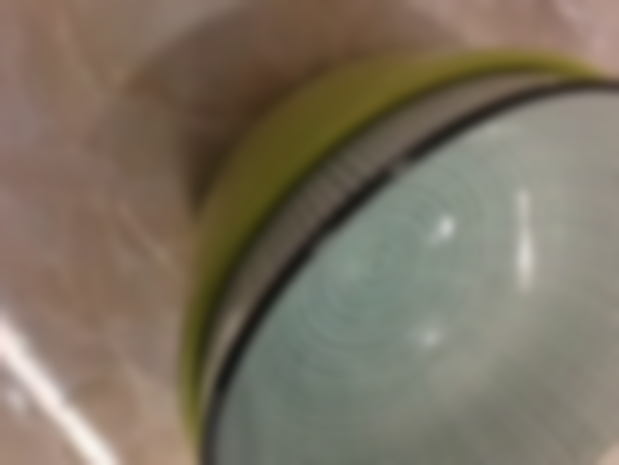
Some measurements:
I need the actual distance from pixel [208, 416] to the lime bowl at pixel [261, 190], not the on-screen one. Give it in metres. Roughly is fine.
0.03 metres
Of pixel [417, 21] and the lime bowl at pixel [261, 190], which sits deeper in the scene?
Pixel [417, 21]
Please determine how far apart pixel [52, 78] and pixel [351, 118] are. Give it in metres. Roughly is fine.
0.07 metres
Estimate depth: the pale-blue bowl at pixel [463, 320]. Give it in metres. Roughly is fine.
0.16 metres
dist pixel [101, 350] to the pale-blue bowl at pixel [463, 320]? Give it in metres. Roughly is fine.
0.09 metres
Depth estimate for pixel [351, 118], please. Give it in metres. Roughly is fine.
0.09 metres
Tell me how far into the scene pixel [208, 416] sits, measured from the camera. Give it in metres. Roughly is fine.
0.09 metres
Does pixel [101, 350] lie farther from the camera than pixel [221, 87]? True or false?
True
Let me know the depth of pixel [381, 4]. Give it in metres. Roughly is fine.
0.14 metres
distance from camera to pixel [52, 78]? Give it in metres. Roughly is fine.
0.12 metres
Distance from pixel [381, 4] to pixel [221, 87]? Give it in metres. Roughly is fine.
0.04 metres
